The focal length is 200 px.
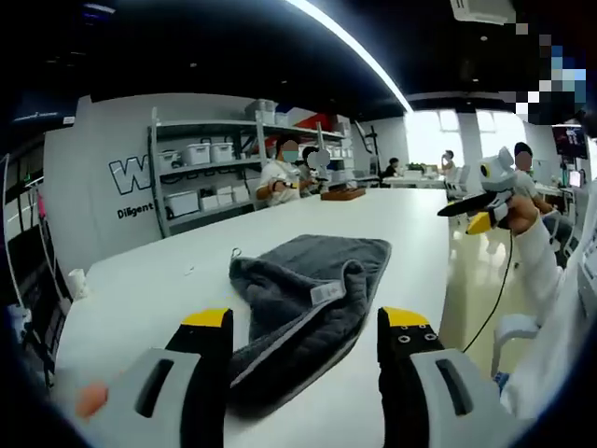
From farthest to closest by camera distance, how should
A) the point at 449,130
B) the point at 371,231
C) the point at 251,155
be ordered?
the point at 449,130 → the point at 251,155 → the point at 371,231

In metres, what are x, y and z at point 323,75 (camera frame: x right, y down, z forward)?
(0.389, -2.754, 2.893)

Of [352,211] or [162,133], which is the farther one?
[162,133]

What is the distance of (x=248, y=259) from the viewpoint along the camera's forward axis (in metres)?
0.425

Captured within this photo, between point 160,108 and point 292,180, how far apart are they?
2305 mm

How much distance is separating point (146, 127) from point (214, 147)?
115.6cm

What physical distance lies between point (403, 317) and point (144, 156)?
2.958m

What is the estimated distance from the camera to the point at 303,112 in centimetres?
437.0

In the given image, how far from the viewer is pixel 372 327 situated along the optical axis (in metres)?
0.251

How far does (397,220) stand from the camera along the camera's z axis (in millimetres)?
762

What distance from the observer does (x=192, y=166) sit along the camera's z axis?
189.5cm

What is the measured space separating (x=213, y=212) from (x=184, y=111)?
167.0 centimetres

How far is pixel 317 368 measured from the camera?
18.8 centimetres

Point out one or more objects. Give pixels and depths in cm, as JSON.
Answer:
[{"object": "white table", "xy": [149, 290], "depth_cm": 38.8}, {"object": "grey towel", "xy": [312, 280], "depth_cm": 35.8}]

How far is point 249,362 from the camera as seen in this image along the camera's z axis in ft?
0.489

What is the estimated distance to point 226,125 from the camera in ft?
7.639

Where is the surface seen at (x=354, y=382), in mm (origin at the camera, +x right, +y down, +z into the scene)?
(59, 180, 166)

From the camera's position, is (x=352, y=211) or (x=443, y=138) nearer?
(x=352, y=211)
